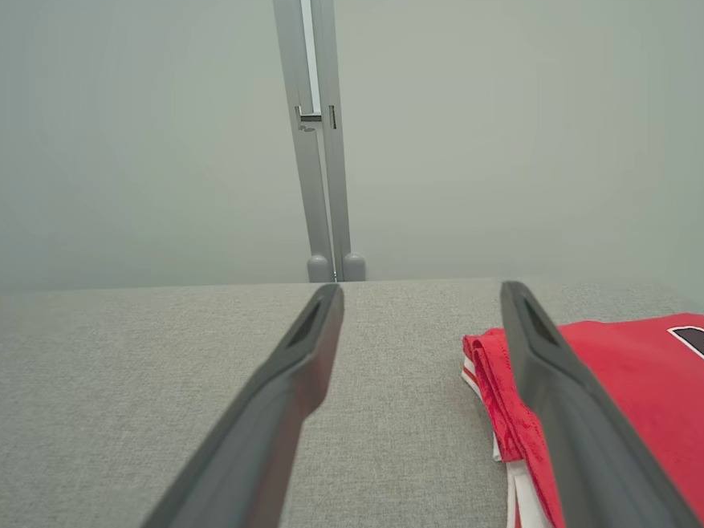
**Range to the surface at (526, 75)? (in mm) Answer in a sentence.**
In this image, the depth of the surface at (526, 75) is roughly 572 mm.

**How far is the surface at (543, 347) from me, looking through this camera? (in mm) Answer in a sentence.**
The surface at (543, 347) lies at roughly 80 mm from the camera.

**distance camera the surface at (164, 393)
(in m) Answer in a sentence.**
Relative to the camera, the surface at (164, 393) sits at a depth of 0.323 m.

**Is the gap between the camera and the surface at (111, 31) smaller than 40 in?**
Yep.

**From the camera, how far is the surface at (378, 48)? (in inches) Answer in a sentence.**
The distance from the camera to the surface at (378, 48) is 22.6 in.

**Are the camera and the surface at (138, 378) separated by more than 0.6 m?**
Nope.

